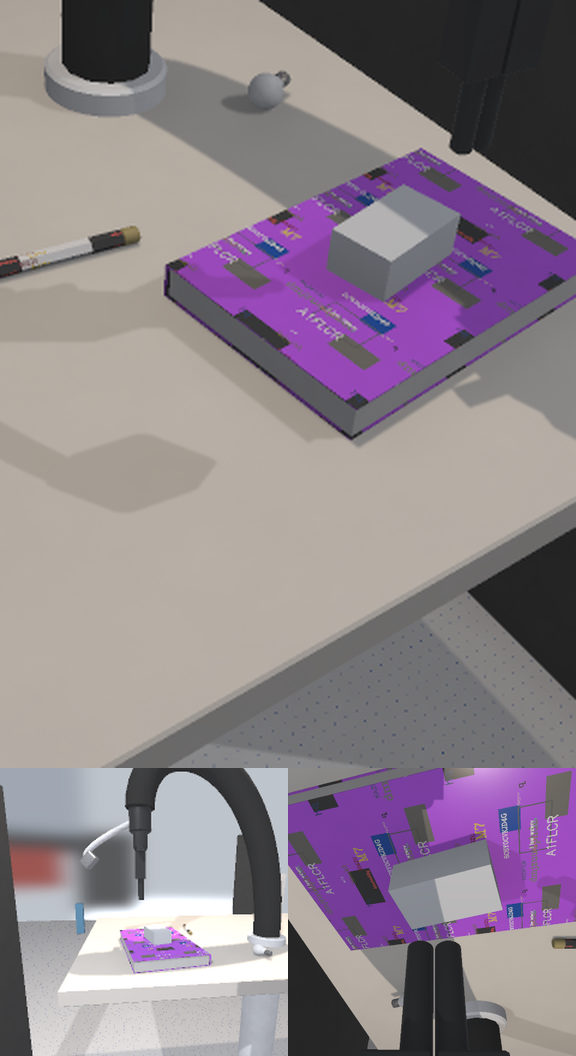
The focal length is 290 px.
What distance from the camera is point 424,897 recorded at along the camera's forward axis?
20.5 cm

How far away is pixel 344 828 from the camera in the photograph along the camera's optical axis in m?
0.200

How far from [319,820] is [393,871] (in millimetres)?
60

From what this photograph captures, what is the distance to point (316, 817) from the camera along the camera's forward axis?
0.639 ft

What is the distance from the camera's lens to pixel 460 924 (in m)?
0.268

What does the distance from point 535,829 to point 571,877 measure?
0.180 ft

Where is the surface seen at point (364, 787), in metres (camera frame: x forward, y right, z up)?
(0.179, -0.041, 0.076)

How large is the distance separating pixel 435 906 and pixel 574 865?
0.353 ft

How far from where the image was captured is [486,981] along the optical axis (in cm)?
38.3

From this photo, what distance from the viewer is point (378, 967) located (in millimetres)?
366

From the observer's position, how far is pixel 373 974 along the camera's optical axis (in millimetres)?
379

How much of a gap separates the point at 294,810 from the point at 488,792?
12.6cm

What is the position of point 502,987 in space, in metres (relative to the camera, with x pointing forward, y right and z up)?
(0.393, 0.094, -0.101)

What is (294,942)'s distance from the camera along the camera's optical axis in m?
0.908

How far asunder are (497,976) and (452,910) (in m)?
0.192

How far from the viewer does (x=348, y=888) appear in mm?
240

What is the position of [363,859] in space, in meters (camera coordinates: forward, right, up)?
(0.219, -0.051, 0.039)
